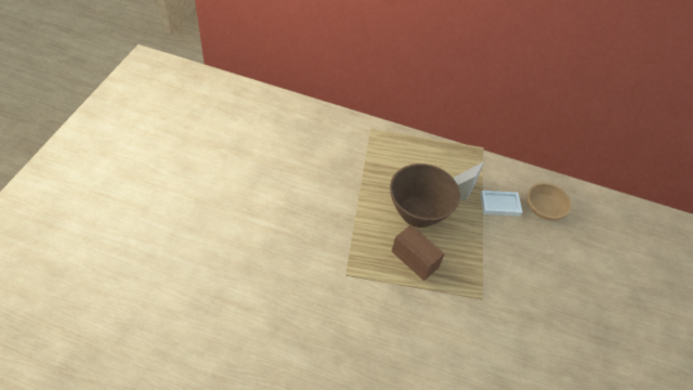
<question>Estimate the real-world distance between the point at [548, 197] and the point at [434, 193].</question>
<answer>About 24.6 centimeters</answer>
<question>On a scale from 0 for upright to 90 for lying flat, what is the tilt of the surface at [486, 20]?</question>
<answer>About 0°</answer>
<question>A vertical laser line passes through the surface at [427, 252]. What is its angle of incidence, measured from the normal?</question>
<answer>About 0°</answer>
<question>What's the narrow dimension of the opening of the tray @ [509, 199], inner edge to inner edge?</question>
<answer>About 4.0 centimeters</answer>
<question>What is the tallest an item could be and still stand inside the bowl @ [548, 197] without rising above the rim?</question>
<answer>About 1.9 centimeters</answer>
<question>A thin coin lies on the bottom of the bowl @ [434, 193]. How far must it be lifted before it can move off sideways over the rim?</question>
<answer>About 6.5 centimeters</answer>
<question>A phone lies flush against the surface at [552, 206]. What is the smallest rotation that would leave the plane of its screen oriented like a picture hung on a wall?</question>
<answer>About 89°</answer>
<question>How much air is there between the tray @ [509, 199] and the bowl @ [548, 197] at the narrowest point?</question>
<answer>About 1.4 centimeters</answer>
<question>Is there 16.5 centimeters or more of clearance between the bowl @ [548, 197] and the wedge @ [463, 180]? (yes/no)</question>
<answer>No</answer>
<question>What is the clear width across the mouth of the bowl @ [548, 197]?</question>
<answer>About 8.1 centimeters</answer>
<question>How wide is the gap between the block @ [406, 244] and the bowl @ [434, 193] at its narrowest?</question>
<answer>About 1.0 centimeters</answer>
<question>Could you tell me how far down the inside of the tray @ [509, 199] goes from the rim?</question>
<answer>About 0.8 centimeters</answer>
